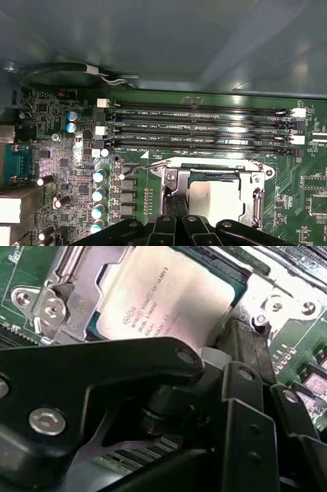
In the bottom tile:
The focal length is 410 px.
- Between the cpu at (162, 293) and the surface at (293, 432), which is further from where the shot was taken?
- the cpu at (162, 293)
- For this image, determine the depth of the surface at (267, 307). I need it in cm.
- 14.6 centimeters
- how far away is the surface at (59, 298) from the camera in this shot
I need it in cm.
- 15.5 centimeters
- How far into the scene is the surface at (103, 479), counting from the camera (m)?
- 0.197 meters
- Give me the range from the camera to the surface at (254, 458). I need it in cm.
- 8.1 centimeters
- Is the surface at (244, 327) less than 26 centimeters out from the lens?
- yep
